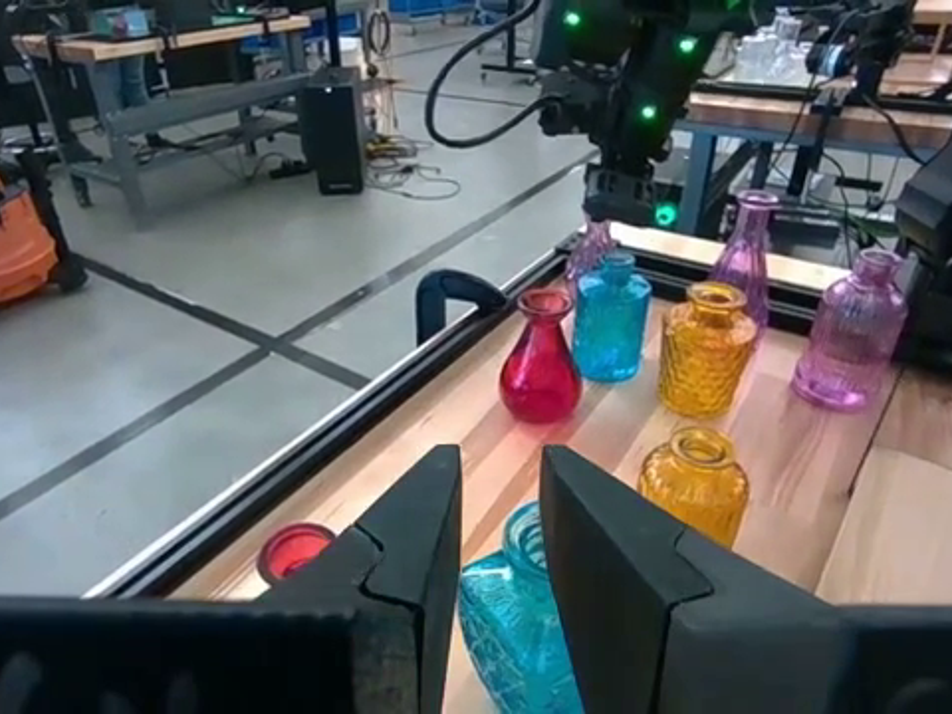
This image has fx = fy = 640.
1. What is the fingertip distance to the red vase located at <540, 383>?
16 in
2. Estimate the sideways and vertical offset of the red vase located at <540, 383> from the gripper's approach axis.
2 in to the right and 5 in down
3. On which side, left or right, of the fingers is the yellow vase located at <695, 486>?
Right
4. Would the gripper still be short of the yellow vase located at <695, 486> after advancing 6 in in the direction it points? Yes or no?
Yes
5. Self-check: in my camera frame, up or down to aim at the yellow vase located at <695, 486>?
Down
